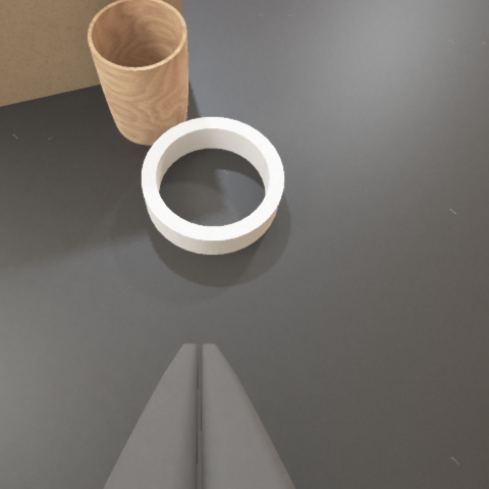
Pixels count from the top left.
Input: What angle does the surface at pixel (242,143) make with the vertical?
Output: Approx. 1 deg.
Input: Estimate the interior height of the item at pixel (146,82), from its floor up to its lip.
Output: Approx. 7.5 cm.
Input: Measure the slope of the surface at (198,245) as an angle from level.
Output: Approx. 90 deg.
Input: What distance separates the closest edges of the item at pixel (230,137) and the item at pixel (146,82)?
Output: Approx. 0.6 cm.
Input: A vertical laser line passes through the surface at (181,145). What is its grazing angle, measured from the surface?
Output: Approx. 0 deg.
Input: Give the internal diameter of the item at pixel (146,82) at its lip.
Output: Approx. 5.6 cm.
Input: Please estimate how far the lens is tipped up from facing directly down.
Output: Approx. 23 deg.
